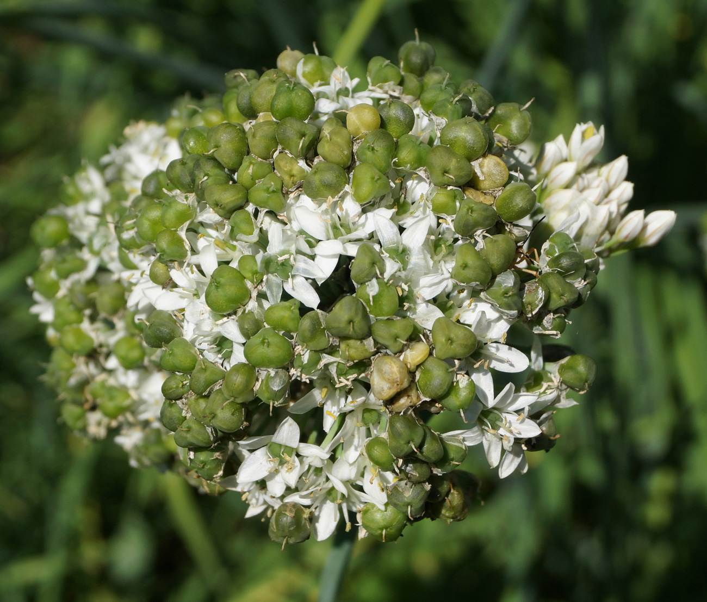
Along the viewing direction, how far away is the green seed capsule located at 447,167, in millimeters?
85 mm
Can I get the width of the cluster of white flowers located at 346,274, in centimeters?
6 cm
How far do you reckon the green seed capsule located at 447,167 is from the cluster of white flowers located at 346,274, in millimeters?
15 mm
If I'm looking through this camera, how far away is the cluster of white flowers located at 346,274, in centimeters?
9 cm
